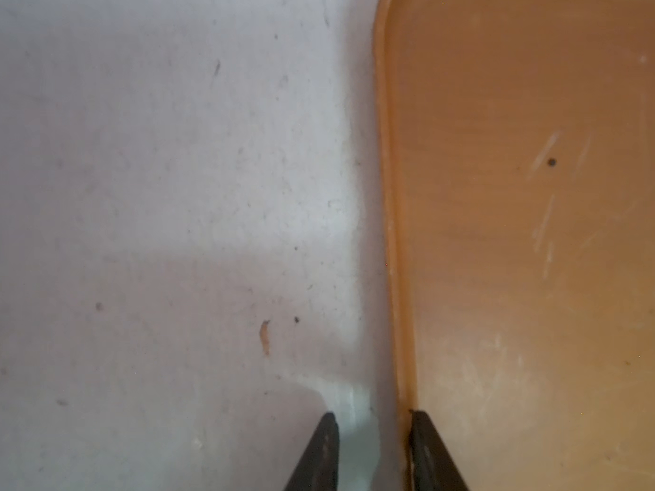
Input: Tell me the distance between the camera and the spot at pixel <253, 407>. Measure in centimeters. Just the number.
Output: 10
Input: How far into the scene is the spot at pixel <510, 165>, counting from the camera (centimeters)? Just the number.
Output: 9
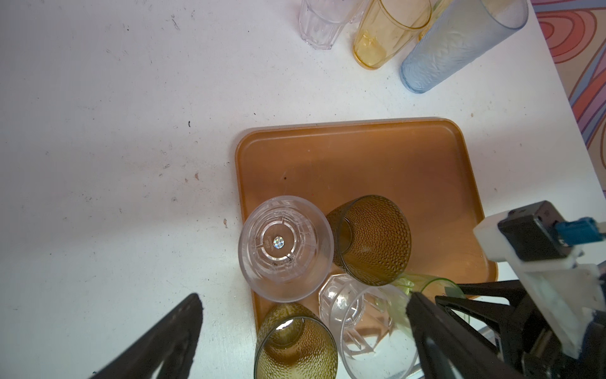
Input: Tell me the distance between the camera and the spot at pixel <317, 159>. Measure in centimeters. Just the number.
Output: 30
Input: How far into the scene is the spot at pixel <75, 244>, counting from the camera (centimeters)? Just the number.
Output: 22
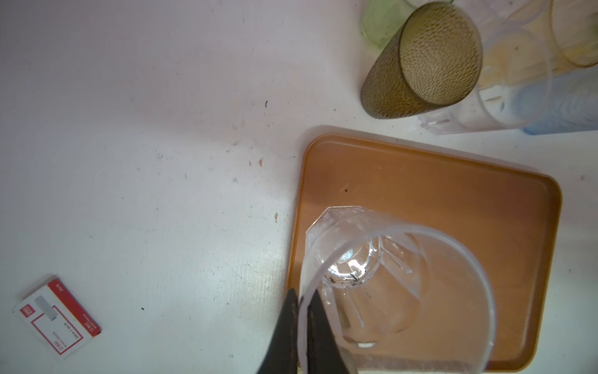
Input: Tell me the distance between the camera and the spot at pixel <153, 302>. Measure in centimeters. Just the number.
Output: 24
Input: How far into the scene is the spot at pixel <64, 23>, counting from the camera (centimeters)? Just the number.
Output: 21
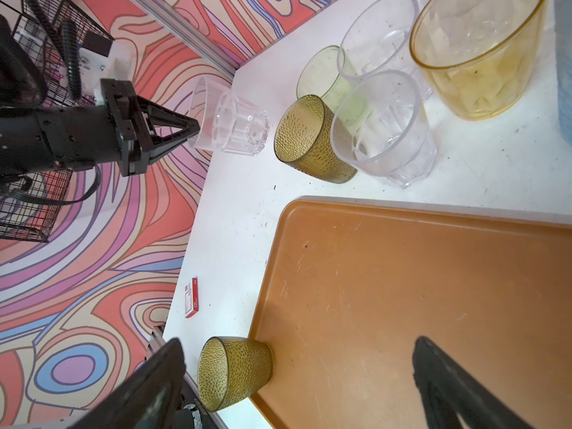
Input: Tell me the distance between the camera and the spot at pixel <69, 355>. Measure in centimeters. Just the number.
Output: 54
Input: How far into the scene is the spot at pixel <300, 336>, counting from the camera (centimeters)? Just the number.
Output: 31
